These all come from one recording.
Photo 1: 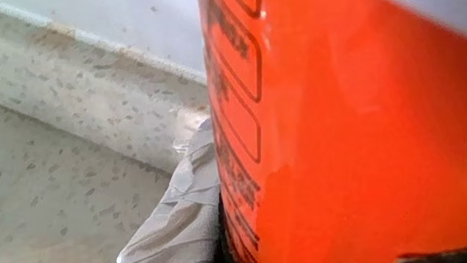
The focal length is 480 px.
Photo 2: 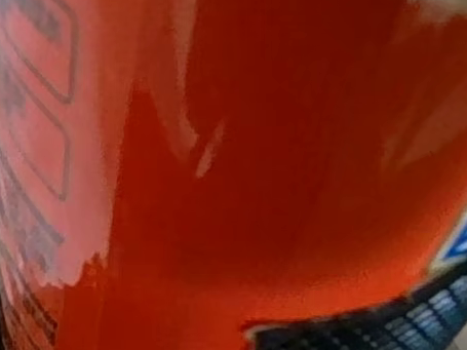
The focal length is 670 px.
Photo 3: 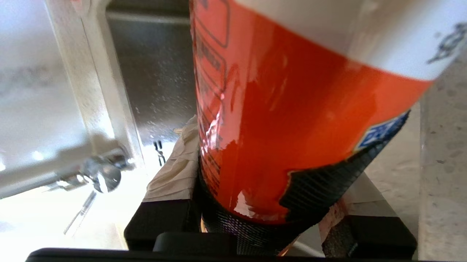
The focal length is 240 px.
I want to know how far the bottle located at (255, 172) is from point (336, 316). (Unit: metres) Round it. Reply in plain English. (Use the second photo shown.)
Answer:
approx 0.02 m
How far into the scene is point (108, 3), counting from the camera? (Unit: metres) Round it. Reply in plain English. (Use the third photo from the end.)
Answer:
Maybe 0.16 m.
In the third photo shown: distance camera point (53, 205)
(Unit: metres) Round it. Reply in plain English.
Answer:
That's 0.42 m.
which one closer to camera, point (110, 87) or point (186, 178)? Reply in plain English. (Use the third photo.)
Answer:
The closer one is point (186, 178).
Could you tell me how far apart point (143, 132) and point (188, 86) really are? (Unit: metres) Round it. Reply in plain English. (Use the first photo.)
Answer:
Somewhere around 0.03 m.
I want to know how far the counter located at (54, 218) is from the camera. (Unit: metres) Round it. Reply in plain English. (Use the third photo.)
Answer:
0.42 m.
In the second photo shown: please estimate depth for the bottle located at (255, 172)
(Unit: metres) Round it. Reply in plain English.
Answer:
Roughly 0.05 m from the viewpoint.
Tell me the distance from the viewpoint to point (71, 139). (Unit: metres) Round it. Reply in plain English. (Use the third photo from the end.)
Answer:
0.22 m.
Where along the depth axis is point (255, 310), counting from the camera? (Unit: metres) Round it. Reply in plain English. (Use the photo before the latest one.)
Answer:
Point (255, 310) sits about 0.06 m away.
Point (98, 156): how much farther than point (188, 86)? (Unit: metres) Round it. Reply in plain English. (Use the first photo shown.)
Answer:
The gap is 0.04 m.
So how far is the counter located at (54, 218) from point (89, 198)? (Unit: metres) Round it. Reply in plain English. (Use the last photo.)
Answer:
It's about 0.06 m.
